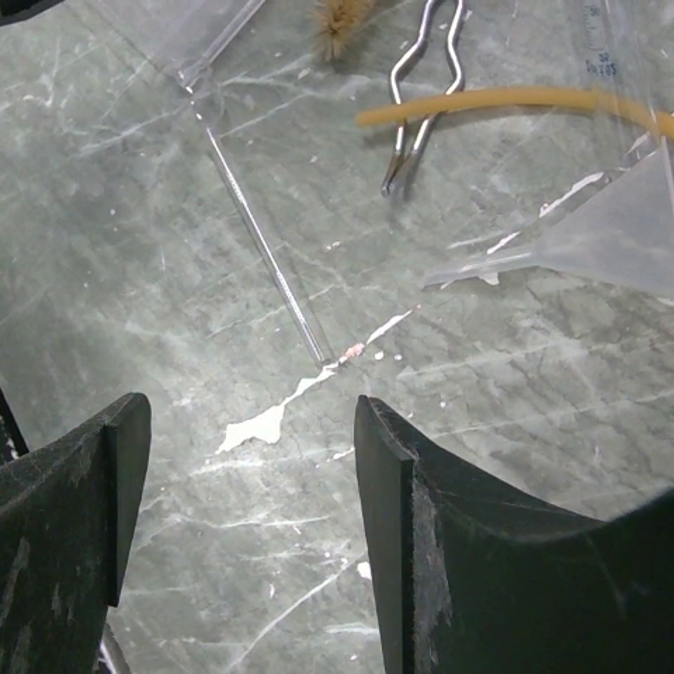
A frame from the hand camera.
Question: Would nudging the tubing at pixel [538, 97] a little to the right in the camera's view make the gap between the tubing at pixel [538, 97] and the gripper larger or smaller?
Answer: larger

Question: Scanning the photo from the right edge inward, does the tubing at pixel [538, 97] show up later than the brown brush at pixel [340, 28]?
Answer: no

